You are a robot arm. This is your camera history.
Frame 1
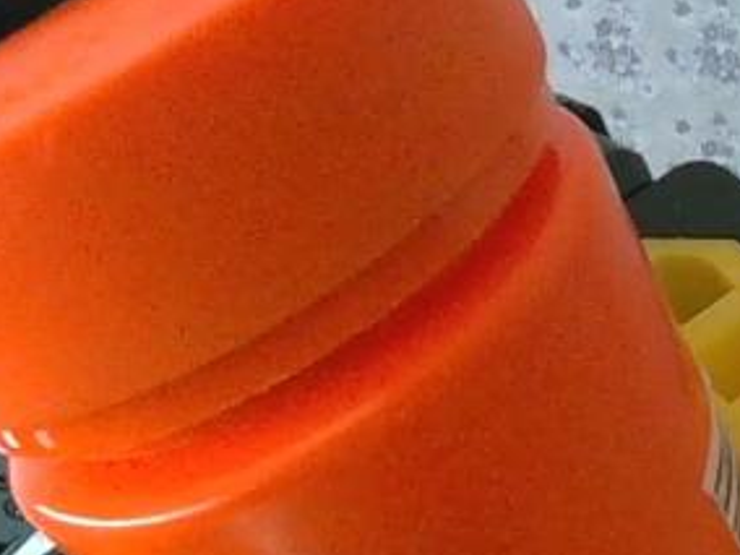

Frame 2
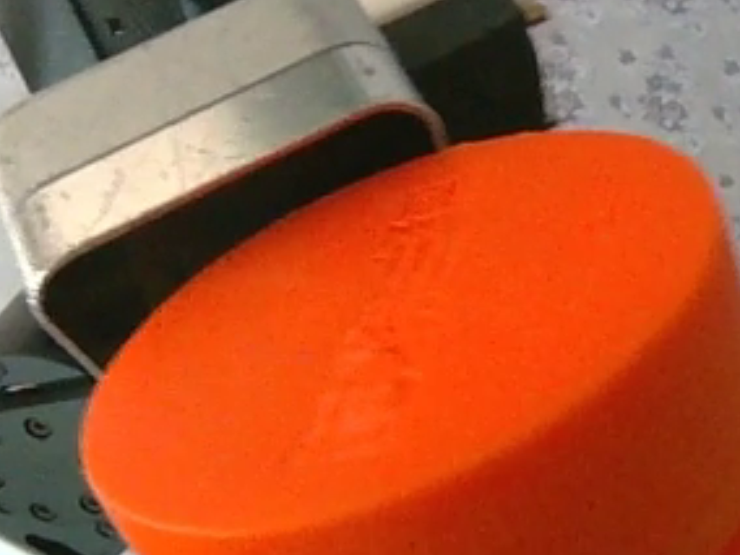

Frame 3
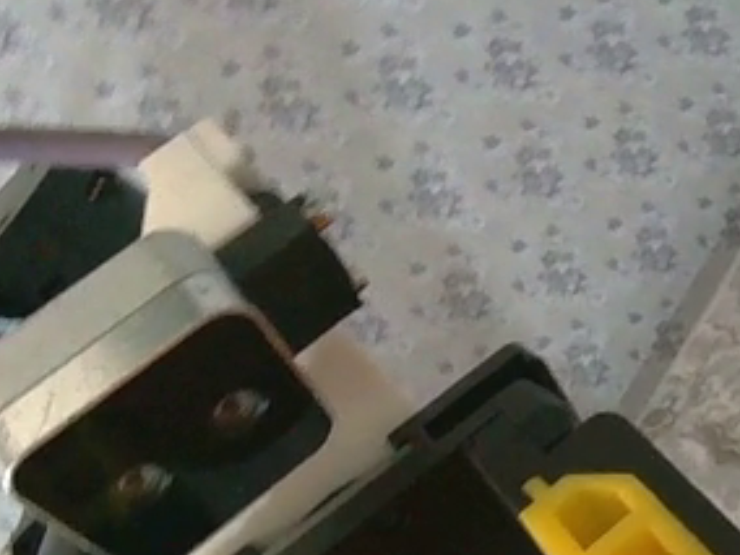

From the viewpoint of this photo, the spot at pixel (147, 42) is 75 cm away.
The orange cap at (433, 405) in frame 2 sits 6 cm from the camera.
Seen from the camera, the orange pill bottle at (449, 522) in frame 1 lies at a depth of 6 cm.
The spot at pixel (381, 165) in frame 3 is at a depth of 80 cm.
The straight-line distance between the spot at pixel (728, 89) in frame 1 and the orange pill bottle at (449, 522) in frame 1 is 78 cm.
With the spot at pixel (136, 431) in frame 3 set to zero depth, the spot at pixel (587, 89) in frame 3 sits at 67 cm.
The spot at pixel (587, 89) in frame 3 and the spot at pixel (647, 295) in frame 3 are 19 cm apart.
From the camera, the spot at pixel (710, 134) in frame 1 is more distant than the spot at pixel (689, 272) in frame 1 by 67 cm.
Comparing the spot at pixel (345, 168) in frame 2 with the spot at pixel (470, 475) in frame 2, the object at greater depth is the spot at pixel (345, 168) in frame 2.
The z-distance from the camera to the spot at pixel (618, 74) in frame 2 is 77 cm.
